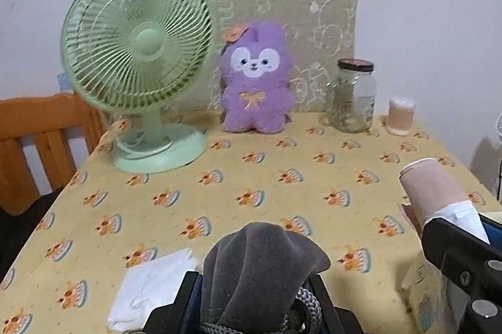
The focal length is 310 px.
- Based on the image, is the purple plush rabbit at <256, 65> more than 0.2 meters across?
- no
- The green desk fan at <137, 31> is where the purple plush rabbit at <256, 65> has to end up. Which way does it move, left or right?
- left
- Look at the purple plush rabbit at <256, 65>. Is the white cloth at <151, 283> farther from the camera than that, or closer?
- closer
